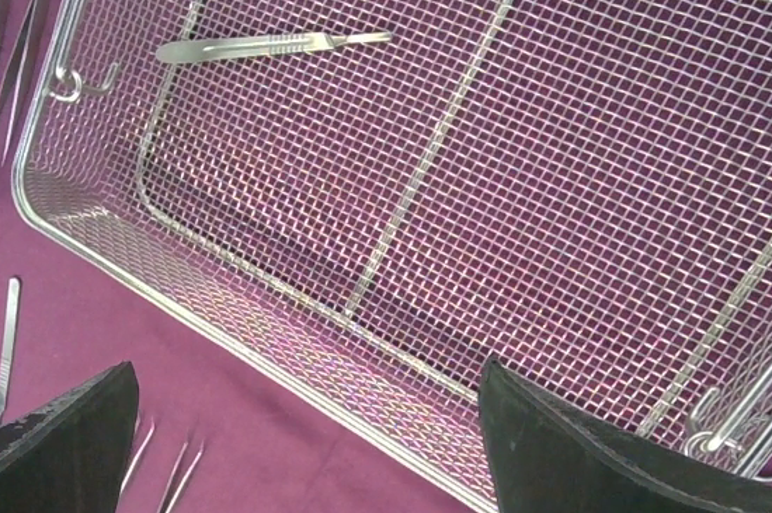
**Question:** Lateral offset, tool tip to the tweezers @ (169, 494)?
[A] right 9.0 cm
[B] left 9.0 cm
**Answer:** [B] left 9.0 cm

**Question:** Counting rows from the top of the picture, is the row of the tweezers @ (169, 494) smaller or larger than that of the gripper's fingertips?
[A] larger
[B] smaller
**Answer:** [A] larger

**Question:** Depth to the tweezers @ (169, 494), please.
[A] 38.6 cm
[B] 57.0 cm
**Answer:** [A] 38.6 cm

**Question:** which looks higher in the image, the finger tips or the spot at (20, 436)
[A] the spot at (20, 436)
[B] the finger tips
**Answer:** [B] the finger tips

